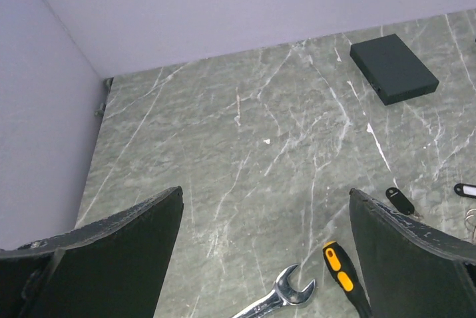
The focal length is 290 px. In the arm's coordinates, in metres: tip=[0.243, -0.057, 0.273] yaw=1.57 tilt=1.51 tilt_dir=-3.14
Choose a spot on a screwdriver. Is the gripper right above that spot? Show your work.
Screwdriver: at (337, 259)
Spot straight below the gripper: (290, 293)
Gap right in the picture ≈ 0.060 m
Gap up in the picture ≈ 0.034 m
Picture right, in the arm's axes = (cos(yaw), sin(yaw)) = (cos(1.57), sin(1.57)) = (0.001, 1.000)
Picture up, in the arm's axes = (-sin(yaw), cos(yaw)) = (-1.000, 0.001)
Move = gap right × picture right + gap up × picture up = 0.060 × (0.001, 1.000) + 0.034 × (-1.000, 0.001) = (-0.034, 0.060) m
Goal = tip + move = (0.243, -0.057) + (-0.034, 0.060) = (0.209, 0.003) m
Length of the move = √((-0.034)² + 0.060²) = 0.069 m
Lined up (within 0.02 m)? 0.069 ≥ 0.02, so no
